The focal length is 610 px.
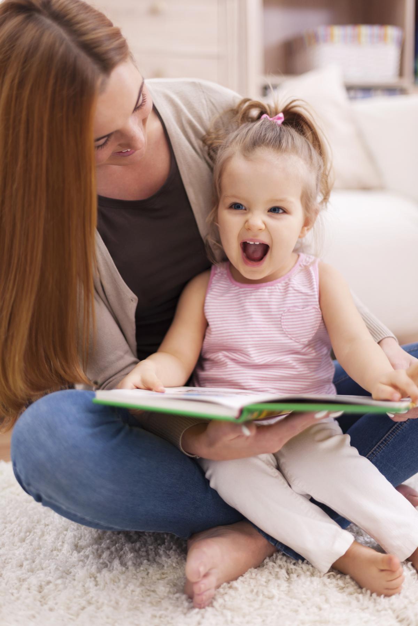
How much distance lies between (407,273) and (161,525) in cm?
126

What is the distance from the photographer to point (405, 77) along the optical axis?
281cm

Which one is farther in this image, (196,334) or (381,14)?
(381,14)

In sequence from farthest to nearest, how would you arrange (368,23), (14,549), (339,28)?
(368,23), (339,28), (14,549)

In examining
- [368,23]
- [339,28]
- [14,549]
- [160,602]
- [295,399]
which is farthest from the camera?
[368,23]

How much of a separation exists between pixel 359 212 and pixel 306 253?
2.66 feet

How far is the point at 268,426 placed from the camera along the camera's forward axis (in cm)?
76

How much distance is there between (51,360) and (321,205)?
495 mm

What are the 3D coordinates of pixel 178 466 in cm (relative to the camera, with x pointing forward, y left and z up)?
(82, 4, -21)

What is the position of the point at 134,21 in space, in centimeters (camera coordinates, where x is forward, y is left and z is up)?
(232, 28, 111)

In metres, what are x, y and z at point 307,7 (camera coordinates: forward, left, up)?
(2.97, -0.48, 1.49)

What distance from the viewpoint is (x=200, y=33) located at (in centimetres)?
242

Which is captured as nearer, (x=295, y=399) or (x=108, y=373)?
(x=295, y=399)

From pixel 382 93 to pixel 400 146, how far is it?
0.91 meters

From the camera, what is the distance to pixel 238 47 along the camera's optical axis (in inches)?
97.4

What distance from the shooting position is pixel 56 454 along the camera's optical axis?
719 millimetres

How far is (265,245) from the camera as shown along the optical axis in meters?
0.94

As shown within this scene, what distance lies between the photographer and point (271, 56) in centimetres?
296

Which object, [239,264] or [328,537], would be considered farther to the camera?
[239,264]

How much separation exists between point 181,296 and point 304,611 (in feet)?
1.70

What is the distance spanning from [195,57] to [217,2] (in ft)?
0.77

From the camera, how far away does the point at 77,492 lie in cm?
72

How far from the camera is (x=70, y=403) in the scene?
78 cm
